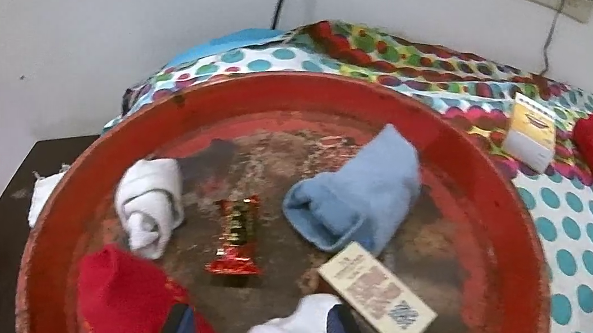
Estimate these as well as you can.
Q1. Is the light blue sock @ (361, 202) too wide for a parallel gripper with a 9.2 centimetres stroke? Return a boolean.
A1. false

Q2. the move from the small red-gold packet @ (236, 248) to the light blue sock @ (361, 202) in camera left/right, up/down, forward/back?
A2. 7.2 centimetres right; 2.6 centimetres up; 0.3 centimetres back

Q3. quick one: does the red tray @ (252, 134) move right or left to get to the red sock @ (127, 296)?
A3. left

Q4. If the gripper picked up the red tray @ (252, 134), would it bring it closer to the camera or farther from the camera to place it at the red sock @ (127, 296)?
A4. closer

